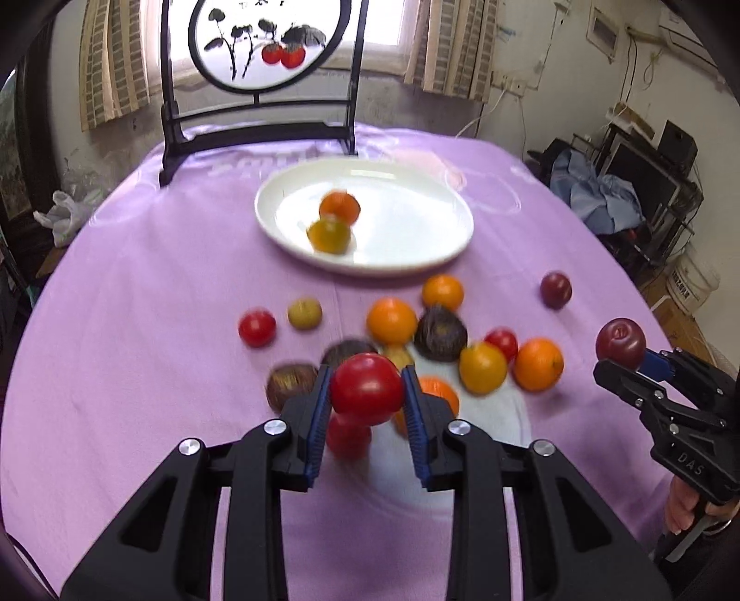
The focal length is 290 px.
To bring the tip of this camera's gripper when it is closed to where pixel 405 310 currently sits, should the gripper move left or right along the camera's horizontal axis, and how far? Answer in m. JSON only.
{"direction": "right", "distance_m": 0.031}

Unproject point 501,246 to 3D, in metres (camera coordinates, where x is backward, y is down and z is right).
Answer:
(-0.341, -0.077, 0.179)

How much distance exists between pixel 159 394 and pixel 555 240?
531 millimetres

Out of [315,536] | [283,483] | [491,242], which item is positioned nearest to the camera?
[283,483]

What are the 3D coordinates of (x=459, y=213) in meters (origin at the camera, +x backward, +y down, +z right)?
(-0.332, -0.115, 0.118)

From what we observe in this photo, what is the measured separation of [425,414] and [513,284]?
27.0 cm

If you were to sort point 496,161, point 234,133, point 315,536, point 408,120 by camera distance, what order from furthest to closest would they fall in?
point 408,120, point 496,161, point 234,133, point 315,536

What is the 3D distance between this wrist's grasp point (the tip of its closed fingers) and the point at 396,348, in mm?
77

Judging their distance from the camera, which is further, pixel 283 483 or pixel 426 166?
pixel 426 166

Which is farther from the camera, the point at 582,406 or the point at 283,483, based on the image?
the point at 582,406

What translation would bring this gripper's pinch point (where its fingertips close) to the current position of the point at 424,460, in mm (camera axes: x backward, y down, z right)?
(62, 8, 16)

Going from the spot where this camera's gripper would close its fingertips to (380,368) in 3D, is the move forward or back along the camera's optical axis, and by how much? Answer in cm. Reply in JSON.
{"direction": "back", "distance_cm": 2.5}

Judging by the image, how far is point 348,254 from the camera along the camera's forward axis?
0.930 feet

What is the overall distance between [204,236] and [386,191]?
0.25 metres

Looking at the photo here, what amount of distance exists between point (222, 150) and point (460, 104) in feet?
3.28

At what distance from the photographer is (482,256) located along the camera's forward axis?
1.056 feet

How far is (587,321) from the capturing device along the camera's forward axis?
26.8 cm

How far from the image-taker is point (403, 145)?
512 mm

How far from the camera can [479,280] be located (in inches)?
11.53

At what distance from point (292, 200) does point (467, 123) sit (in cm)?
108.4

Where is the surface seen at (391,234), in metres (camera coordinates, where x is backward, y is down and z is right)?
(-0.316, -0.080, 0.030)

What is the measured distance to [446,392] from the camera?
172 millimetres

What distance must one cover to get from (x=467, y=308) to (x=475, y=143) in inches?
21.87

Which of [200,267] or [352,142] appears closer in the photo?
[200,267]

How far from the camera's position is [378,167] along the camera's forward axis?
0.40 meters

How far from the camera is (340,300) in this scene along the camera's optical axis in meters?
0.25

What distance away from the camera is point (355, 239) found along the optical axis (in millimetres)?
302
